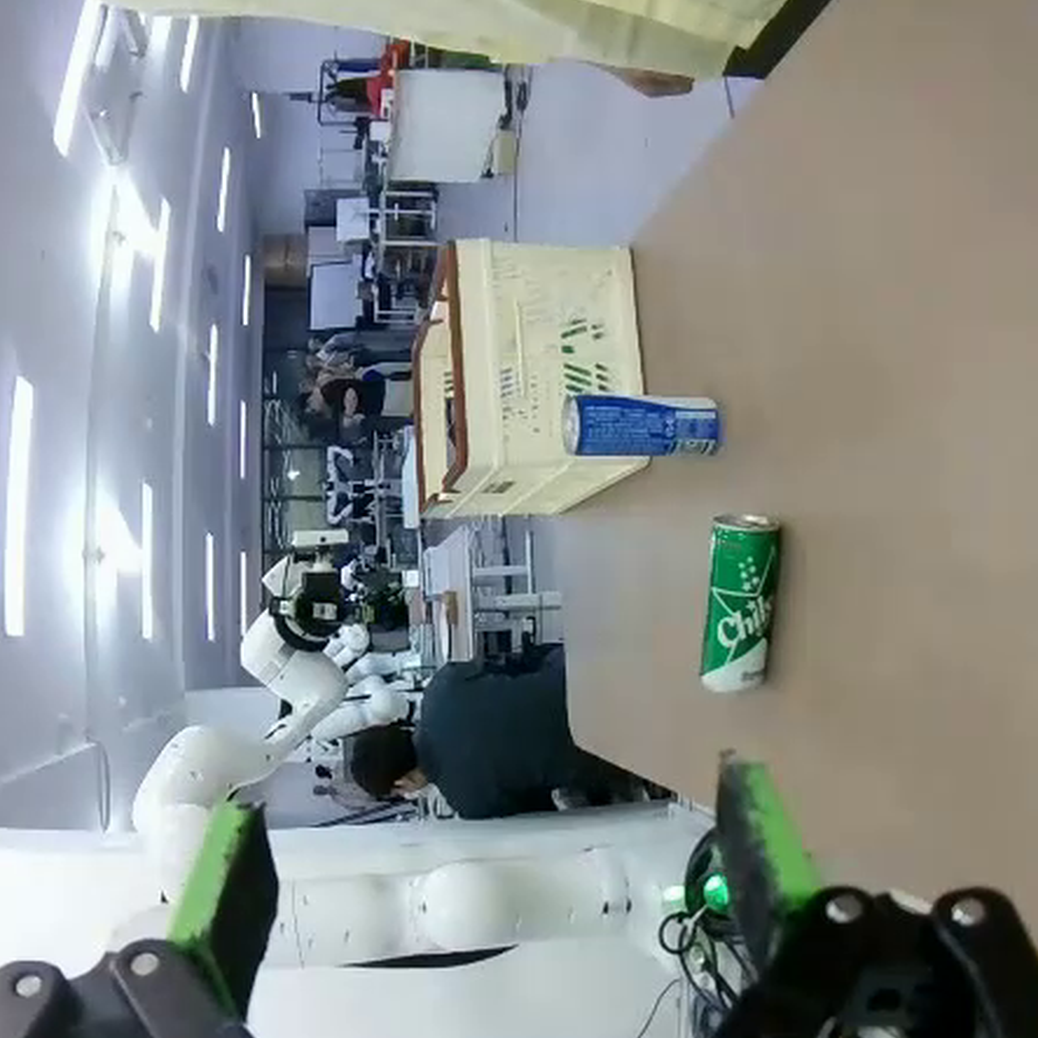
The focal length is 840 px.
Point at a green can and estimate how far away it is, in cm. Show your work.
Location: (744, 604)
Edges: (734, 690), (747, 517)
Span in pixels = sqrt((747 - 734)^2 + (690 - 517)^2) = 173 px
True span: about 13.6 cm
Depth = focal length * true span / span in pixels = 840 * 13.6 / 173 = 66.0 cm
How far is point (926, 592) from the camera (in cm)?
45.7
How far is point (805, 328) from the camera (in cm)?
56.8
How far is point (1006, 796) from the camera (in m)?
0.384
